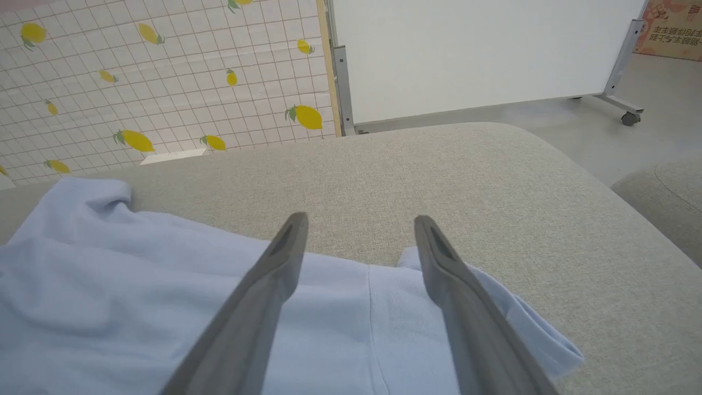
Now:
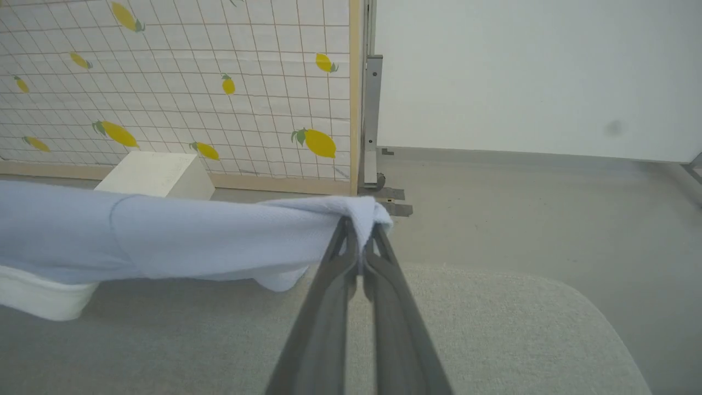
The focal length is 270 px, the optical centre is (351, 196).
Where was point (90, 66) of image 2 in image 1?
[116, 80]
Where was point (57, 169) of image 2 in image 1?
hidden
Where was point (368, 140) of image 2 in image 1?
[346, 118]
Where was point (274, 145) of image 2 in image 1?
[272, 125]
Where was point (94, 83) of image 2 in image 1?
[118, 95]
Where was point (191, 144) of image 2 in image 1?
[201, 138]
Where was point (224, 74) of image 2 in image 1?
[228, 69]
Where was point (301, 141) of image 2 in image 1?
[293, 118]
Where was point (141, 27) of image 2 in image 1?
[162, 40]
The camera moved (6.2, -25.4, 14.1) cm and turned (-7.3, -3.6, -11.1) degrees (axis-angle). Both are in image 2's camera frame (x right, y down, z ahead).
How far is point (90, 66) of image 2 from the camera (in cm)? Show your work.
Match in image 1: (116, 80)
Lens distortion: too large to triangulate
Depth ≈ 60.9 cm
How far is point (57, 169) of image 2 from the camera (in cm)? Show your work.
Match in image 1: hidden, so can't triangulate
Depth ≈ 88.2 cm
